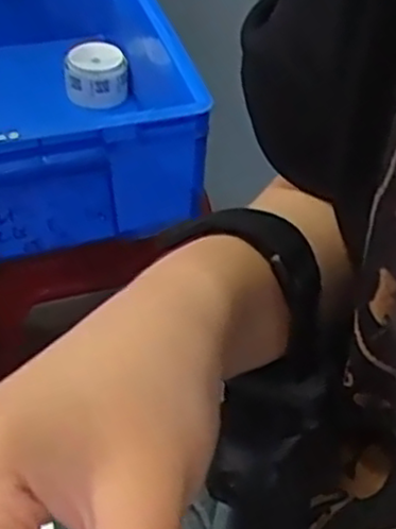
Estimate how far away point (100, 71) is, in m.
0.855
